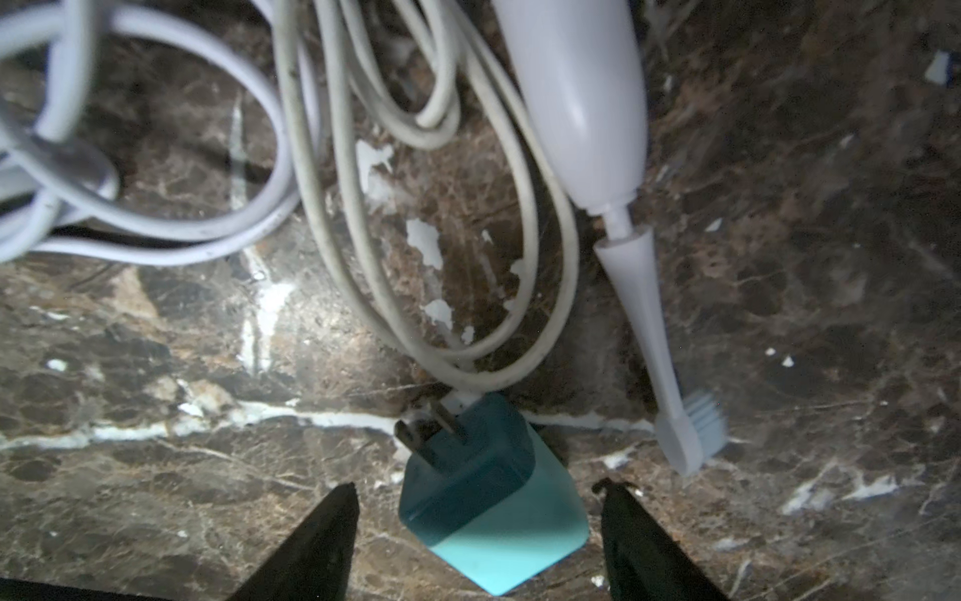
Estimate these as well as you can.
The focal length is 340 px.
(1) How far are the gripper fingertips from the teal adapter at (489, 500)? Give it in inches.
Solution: 0.2 in.
